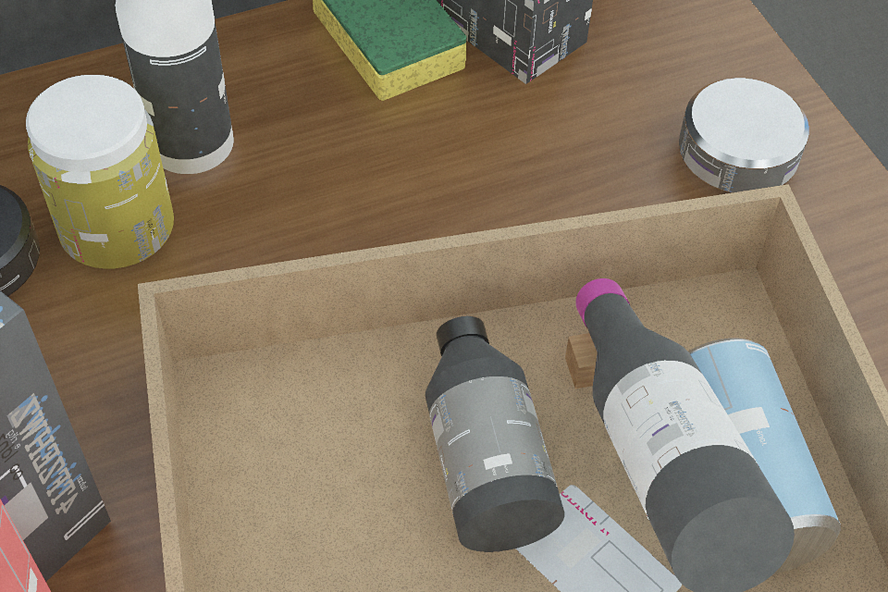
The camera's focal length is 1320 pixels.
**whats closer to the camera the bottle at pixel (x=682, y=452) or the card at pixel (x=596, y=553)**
the bottle

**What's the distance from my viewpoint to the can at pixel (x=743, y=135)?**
approximately 35.3in

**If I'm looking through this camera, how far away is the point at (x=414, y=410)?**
approximately 31.6in

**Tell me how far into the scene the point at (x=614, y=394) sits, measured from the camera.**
approximately 27.5in

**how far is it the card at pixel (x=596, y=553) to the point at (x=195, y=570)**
approximately 8.9in

